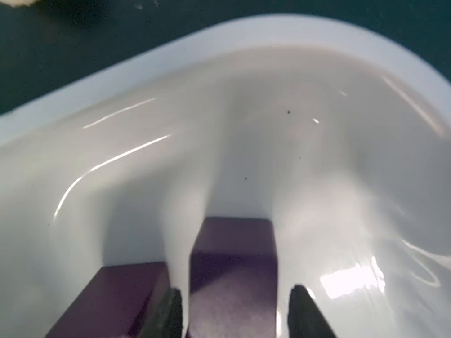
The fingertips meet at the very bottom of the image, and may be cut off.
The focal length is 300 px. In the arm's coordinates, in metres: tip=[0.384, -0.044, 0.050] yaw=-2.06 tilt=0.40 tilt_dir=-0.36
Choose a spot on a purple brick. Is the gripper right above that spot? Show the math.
Purple brick: pixel (234, 302)
Where the gripper would land: (231, 302)
Offset right in the picture ≈ 0.000 m
Offset up in the picture ≈ 0.000 m
Picture right, in the arm's axes = (cos(yaw), sin(yaw)) = (cos(-2.06), sin(-2.06)) = (-0.470, -0.883)
Picture up, in the arm's axes = (-sin(yaw), cos(yaw)) = (0.883, -0.470)
Move = offset right · picture right + offset up · picture up = 0.000 · (-0.470, -0.883) + 0.000 · (0.883, -0.470) = (0.000, 0.000) m
Goal = tip + move = (0.384, -0.044) + (0.000, 0.000) = (0.384, -0.044) m
Distance to move = √(0.000² + 0.000²) = 0.000 m
Lined up (within 0.02 m)? 0.000 < 0.02, so yes
